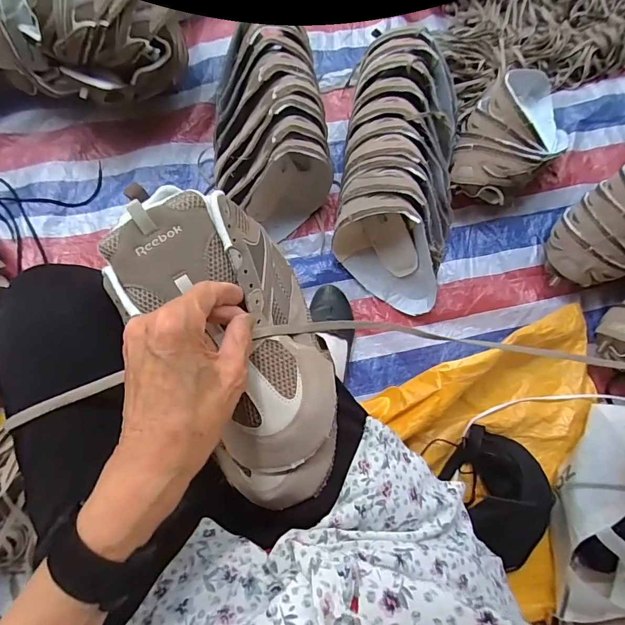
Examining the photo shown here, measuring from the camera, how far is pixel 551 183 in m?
0.884

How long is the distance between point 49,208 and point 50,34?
0.313m

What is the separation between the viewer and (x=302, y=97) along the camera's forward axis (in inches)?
27.98

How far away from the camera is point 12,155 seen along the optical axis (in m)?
0.833

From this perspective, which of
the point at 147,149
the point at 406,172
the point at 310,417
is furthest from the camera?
the point at 147,149

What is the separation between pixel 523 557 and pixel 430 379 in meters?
0.377

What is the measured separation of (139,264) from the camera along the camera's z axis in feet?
0.971

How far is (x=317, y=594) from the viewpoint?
0.230 metres

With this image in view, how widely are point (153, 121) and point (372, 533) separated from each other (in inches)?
35.28

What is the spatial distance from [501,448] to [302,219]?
23.09 inches

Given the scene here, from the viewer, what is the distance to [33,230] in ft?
2.564

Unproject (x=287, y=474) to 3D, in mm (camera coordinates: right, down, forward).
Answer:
(-19, 124, 301)

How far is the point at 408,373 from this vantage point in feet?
2.614

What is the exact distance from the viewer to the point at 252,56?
2.386 feet

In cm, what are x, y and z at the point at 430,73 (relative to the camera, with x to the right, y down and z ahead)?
(23.0, -46.5, 76.5)

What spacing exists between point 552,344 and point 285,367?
672 mm

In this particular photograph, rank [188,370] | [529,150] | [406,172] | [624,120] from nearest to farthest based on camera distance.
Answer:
[188,370] → [406,172] → [529,150] → [624,120]

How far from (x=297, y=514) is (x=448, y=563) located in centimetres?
12.4

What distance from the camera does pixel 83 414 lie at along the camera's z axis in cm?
29.1

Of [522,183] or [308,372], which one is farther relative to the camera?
[522,183]

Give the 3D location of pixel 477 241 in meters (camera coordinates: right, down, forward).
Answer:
(0.352, -0.151, 0.841)

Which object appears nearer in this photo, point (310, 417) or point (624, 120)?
point (310, 417)
